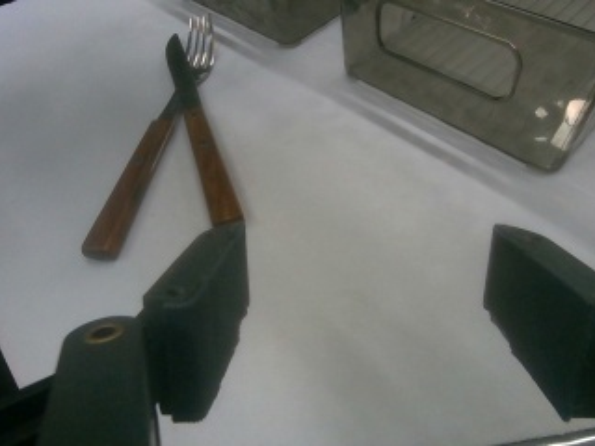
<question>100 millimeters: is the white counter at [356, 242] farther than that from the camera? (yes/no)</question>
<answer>Yes.</answer>
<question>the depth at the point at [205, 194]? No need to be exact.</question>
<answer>218 millimeters.</answer>
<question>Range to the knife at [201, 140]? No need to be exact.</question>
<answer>240 millimeters.</answer>
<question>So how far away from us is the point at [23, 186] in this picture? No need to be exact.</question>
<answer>256 millimeters.</answer>
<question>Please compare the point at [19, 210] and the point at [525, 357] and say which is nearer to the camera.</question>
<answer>The point at [525, 357].</answer>
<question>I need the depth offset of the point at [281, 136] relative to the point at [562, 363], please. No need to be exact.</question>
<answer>179 millimeters.</answer>
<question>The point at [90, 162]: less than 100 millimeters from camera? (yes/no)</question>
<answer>No.</answer>
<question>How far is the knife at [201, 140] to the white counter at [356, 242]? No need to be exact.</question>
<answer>111 millimeters.</answer>
